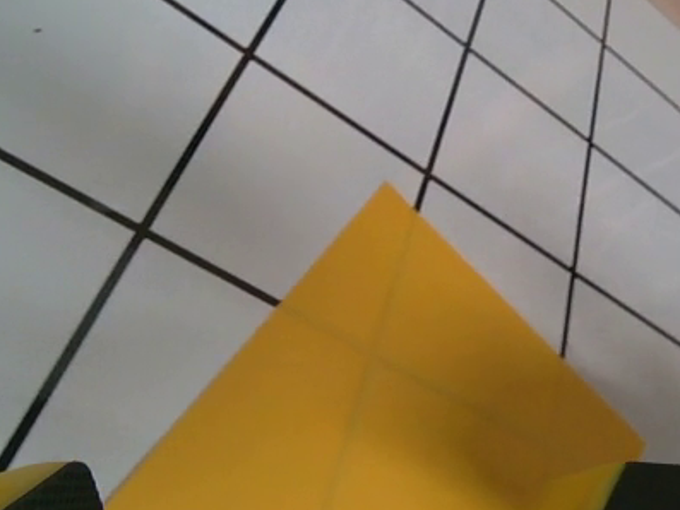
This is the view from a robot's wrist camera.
- farther from camera (the point at (81, 65) vs the point at (29, 452)): the point at (81, 65)
- farther from camera (the point at (648, 437) vs the point at (554, 2)): the point at (554, 2)
- farther from camera (the point at (23, 84) vs the point at (290, 98)): the point at (290, 98)
